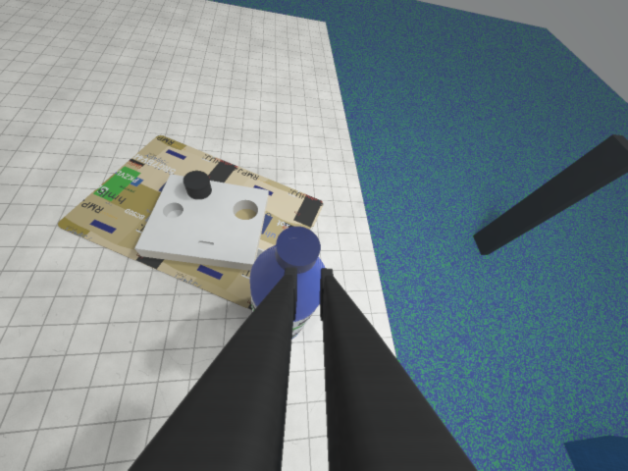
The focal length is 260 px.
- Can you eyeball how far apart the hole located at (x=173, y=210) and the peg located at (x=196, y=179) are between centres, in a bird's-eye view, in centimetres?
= 4.7
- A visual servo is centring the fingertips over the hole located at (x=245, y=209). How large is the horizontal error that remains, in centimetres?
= 18.9
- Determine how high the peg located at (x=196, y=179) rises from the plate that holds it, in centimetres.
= 2.4
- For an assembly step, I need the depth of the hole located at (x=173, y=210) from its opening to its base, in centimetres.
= 1.8
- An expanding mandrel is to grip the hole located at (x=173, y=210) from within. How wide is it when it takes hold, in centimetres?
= 2.6
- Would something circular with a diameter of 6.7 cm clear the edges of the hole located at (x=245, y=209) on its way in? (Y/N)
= N.
